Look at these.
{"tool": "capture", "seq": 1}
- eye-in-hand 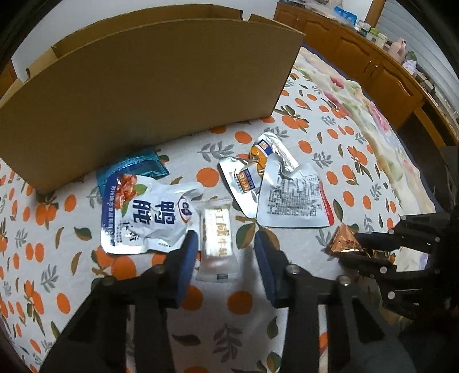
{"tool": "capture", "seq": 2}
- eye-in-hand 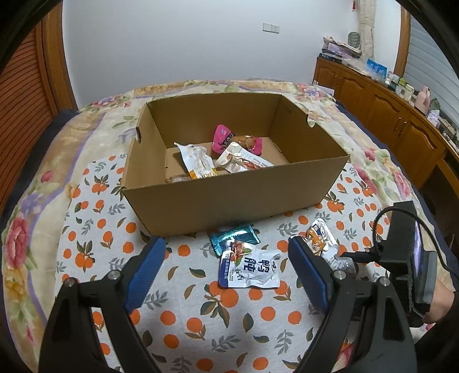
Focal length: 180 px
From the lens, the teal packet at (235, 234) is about 255 mm away.
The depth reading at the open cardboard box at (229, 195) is 206 mm.
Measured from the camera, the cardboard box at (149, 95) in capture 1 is 113 mm away.
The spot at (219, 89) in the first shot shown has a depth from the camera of 141 mm.
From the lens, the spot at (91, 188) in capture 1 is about 139 mm away.
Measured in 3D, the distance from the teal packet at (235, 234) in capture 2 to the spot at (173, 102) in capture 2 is 281 mm.
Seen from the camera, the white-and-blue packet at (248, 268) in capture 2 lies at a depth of 220 mm.
